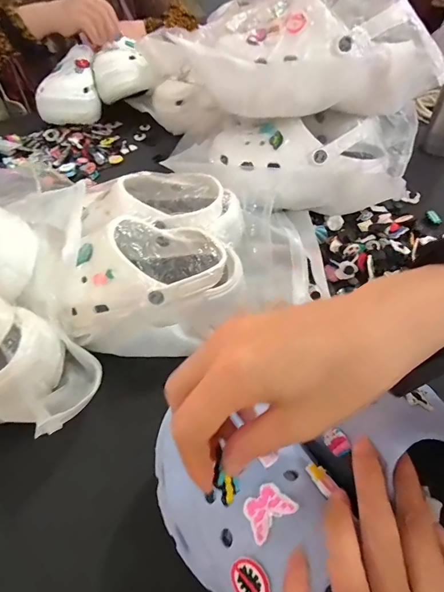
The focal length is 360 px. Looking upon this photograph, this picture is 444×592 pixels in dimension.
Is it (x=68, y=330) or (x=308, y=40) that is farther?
(x=308, y=40)

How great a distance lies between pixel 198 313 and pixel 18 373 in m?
0.170

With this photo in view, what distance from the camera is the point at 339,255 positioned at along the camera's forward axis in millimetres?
460

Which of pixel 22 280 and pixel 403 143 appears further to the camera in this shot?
pixel 403 143

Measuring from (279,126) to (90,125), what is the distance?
40.7cm

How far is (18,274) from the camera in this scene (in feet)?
1.180

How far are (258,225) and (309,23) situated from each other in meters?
0.235

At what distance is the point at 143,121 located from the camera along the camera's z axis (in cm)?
73.7

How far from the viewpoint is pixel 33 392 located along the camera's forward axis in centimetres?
30.6

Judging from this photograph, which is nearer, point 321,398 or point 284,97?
point 321,398

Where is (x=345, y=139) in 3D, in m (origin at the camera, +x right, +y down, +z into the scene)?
(0.157, -0.198, 0.457)

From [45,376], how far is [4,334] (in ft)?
0.171

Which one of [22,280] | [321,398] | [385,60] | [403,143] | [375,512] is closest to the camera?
[321,398]

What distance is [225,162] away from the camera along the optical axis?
1.658 feet

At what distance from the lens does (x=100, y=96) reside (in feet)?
2.302

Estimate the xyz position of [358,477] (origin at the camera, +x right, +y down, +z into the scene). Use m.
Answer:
(0.079, 0.104, 0.208)

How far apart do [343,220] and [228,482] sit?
40.3 cm

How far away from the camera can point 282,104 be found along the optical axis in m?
0.445

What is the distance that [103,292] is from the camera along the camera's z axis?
370mm

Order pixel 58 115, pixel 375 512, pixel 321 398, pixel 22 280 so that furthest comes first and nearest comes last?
pixel 58 115 → pixel 22 280 → pixel 375 512 → pixel 321 398

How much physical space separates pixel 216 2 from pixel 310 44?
1.068 meters

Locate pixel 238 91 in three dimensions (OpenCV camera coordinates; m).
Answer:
(0.020, -0.246, 0.435)

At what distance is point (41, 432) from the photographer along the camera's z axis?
0.291 metres
